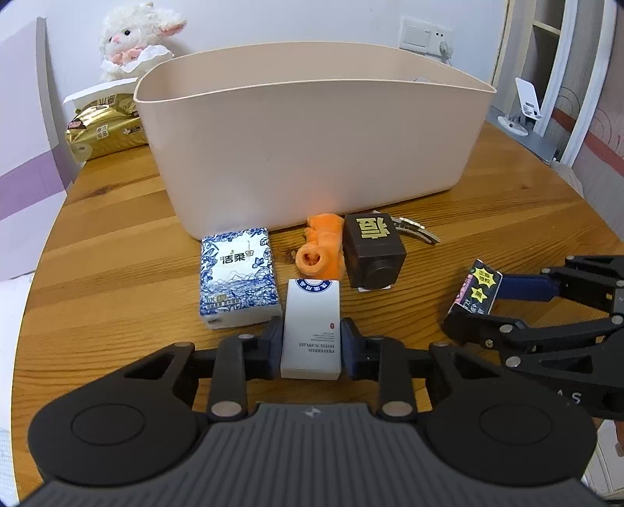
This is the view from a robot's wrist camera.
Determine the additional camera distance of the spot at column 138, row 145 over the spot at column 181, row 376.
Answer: 0.261 metres farther.
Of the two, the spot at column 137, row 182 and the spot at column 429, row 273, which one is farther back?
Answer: Probably the spot at column 137, row 182.
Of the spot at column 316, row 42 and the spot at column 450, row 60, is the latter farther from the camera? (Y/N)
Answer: Y
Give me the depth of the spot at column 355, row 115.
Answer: Approximately 0.158 metres.
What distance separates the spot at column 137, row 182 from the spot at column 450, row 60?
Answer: About 0.814 metres apart.
